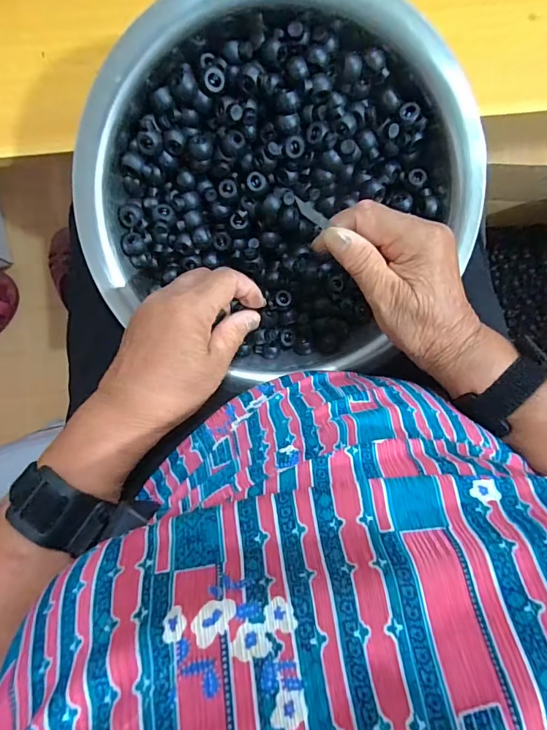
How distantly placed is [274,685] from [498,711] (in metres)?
0.067

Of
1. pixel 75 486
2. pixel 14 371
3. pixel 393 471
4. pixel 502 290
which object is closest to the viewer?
pixel 393 471

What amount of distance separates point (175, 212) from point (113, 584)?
263mm

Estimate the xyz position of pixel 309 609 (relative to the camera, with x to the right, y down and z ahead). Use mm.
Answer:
(13, 89, 159)

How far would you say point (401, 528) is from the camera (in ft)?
0.613

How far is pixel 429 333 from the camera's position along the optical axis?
0.925 feet

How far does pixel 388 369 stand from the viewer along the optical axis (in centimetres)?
37.4

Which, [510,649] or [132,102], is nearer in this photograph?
[510,649]

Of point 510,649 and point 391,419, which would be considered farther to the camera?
point 391,419

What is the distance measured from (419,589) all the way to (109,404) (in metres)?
0.202

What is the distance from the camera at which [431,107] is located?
0.310 metres

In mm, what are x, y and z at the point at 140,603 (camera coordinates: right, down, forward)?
(-51, 92, 166)

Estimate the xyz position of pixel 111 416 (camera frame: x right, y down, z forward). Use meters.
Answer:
(-0.101, 0.032, 0.270)

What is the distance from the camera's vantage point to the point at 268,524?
191 mm

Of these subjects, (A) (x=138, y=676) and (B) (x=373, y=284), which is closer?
(A) (x=138, y=676)

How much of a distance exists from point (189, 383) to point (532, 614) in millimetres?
208

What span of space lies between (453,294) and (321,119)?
0.156m

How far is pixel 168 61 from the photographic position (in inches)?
11.95

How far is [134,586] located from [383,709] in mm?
99

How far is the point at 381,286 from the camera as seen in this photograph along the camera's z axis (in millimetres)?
276

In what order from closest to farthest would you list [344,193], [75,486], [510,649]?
[510,649] < [75,486] < [344,193]

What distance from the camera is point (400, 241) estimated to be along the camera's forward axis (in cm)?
27.3

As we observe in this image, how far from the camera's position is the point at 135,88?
0.298m
